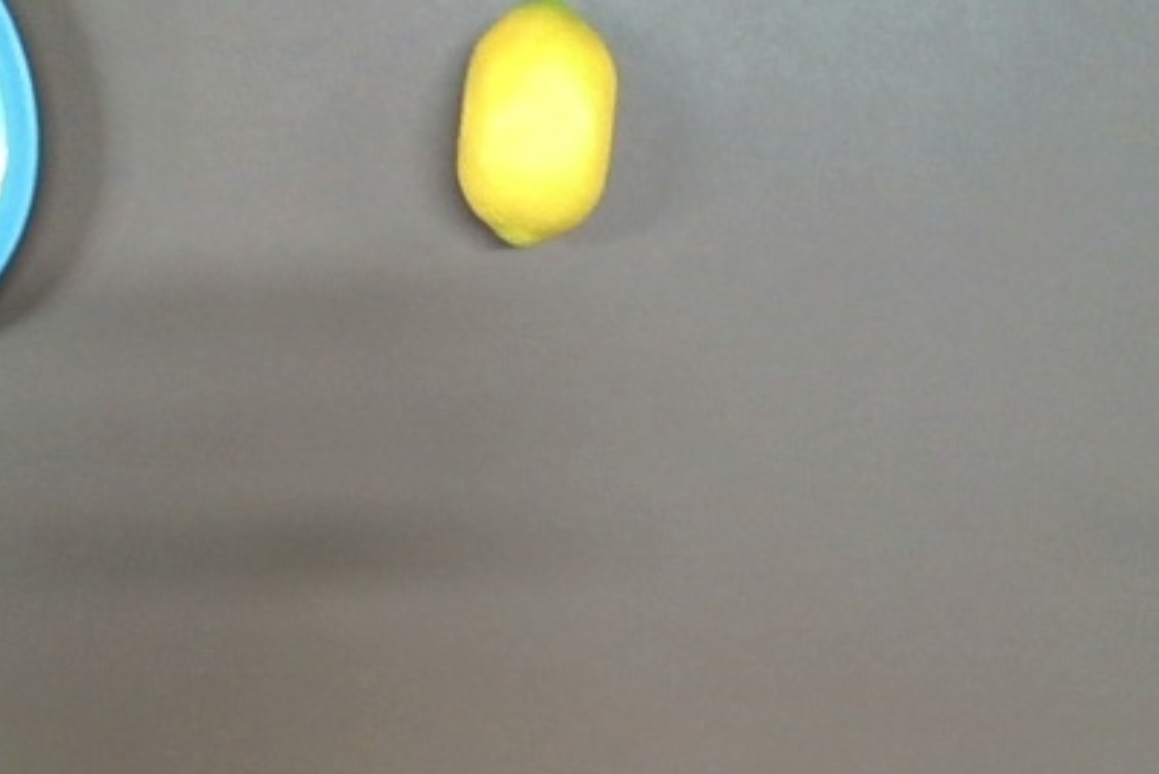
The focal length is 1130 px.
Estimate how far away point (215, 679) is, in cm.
55.4
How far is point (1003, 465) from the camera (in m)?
0.500
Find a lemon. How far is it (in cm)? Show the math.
Pixel: (540, 76)
Opposite edges: (461, 109), (611, 122)
Span in pixels = √((611 - 461)² + (122 - 109)²) = 151 px
Real span ≈ 5.5 cm
Depth = focal length · real span / span in pixels = 1130 · 5.5 / 151 = 41.2 cm
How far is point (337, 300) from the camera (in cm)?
48.5
